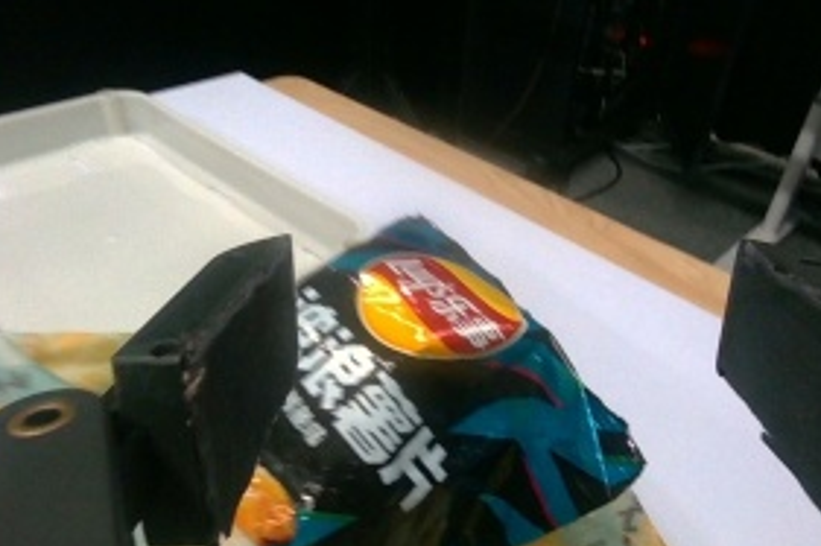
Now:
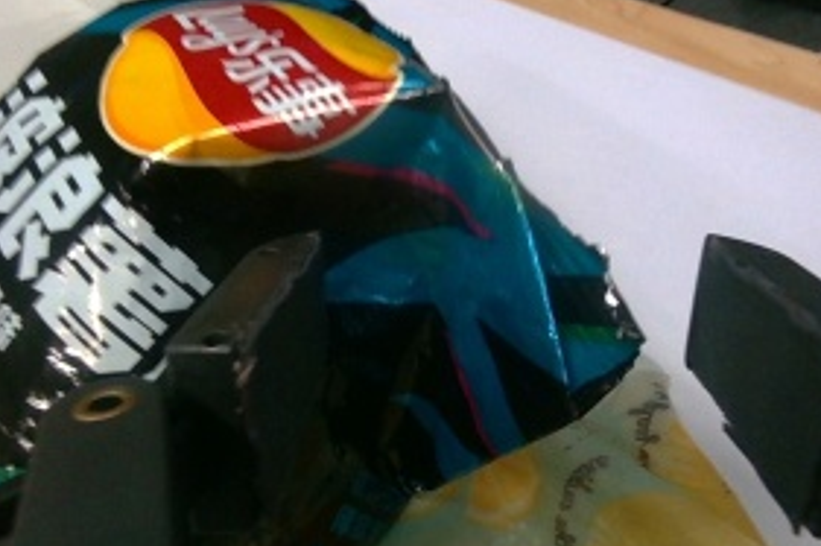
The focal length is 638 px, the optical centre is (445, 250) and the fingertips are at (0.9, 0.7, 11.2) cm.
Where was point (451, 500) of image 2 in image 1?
out of view
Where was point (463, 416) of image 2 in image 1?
[532, 505]
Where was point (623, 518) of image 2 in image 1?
out of view
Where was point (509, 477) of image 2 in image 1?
out of view
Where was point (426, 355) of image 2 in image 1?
[508, 469]
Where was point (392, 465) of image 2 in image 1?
[470, 545]
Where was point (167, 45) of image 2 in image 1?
[391, 284]
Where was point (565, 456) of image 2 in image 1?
[579, 540]
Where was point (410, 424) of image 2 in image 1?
[488, 515]
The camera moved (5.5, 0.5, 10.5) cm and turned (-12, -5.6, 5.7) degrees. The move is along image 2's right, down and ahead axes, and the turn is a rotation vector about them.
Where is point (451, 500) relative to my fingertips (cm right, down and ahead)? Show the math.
Same point in image 1: out of view, so can't triangulate
Depth ≈ 15.6 cm
Right of the camera = (x - centre x) * depth / focal length = (451 - 445) * 15.6 / 638 = 0.1 cm
Down from the camera = (y - centre y) * depth / focal length = (500 - 250) * 15.6 / 638 = 6.1 cm
Offset = (right, down, depth) - fingertips = (0.1, 6.1, 15.6) - (0.9, 0.7, 11.2) = (-0.8, 5.4, 4.4) cm
Between the fingers? no
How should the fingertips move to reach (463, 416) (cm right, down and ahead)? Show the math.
Same point in image 1: (532, 505)
Lens distortion: small
Corrected for the turn = (532, 505) rotated by (12, 5.6, -5.7) degrees = (607, 351)
Disparity in x = 607 - 463 = 144 px
Pixels from centre = 607 - 445 = 162 px
Depth = (focal length * move right - pixels from centre * move ahead) / disparity = (638 * 5.5 - 162 * 10.5) / 144 = (3509 - 1701) / 144 = 1808 / 144 = 12.6 cm
Right of the camera = (x - centre x) * depth / focal length = (463 - 445) * 12.6 / 638 = 0.4 cm
Down from the camera = (y - centre y) * depth / focal length = (416 - 250) * 12.6 / 638 = 3.3 cm
Offset = (right, down, depth) - fingertips = (0.4, 3.3, 12.6) - (0.9, 0.7, 11.2) = (-0.5, 2.6, 1.4) cm
Between the fingers? no
